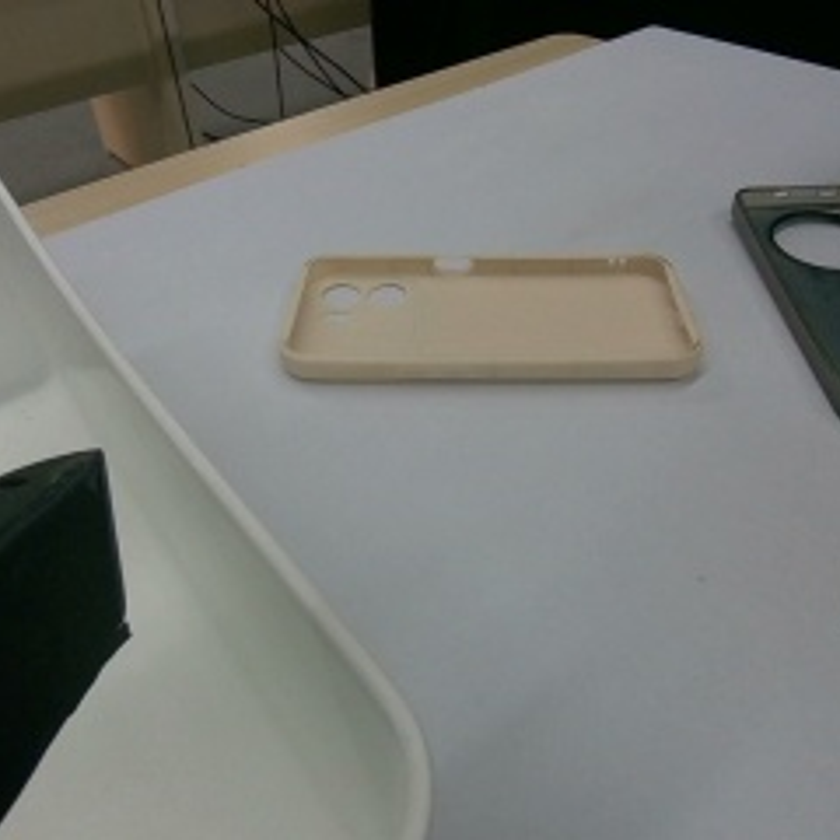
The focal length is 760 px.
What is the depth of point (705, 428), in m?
0.28
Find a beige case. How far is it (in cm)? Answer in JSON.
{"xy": [397, 316], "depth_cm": 33.5}
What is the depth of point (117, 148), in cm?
207.4
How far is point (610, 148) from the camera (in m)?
0.46
